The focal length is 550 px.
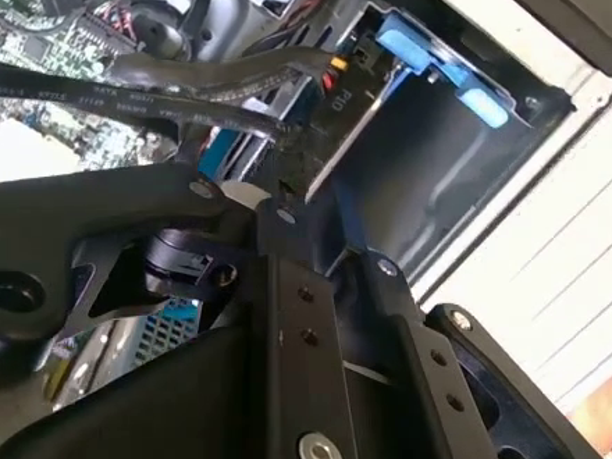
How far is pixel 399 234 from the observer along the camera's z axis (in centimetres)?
22.3

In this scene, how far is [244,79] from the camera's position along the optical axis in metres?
0.16

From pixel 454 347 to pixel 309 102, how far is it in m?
0.10

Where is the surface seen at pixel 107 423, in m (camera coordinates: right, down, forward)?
(-0.023, 0.022, 0.063)

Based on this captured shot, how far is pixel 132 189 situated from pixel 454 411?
65 mm

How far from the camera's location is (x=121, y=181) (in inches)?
3.90

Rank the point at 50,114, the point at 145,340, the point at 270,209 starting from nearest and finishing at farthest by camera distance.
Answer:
the point at 270,209, the point at 145,340, the point at 50,114

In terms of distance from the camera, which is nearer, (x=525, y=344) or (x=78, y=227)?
(x=78, y=227)

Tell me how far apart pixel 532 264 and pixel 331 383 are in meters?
0.35

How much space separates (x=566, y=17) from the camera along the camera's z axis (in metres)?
0.15

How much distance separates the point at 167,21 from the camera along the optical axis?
0.28m

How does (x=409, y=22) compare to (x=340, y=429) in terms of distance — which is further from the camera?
(x=409, y=22)

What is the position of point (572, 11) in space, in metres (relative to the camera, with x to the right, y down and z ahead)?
(0.071, -0.058, 0.147)

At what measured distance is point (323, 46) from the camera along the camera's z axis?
185 millimetres

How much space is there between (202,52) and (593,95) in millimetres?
208

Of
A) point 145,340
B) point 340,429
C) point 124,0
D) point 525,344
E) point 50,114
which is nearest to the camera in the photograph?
point 340,429

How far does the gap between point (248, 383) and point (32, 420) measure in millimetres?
28

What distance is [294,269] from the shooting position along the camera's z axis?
0.10 meters

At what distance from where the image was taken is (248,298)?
9.3 cm

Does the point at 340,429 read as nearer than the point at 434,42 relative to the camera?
Yes

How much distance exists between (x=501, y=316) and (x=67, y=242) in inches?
15.01

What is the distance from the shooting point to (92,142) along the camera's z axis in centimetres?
30.9

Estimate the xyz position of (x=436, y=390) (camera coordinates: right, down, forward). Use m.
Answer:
(0.019, 0.024, 0.084)
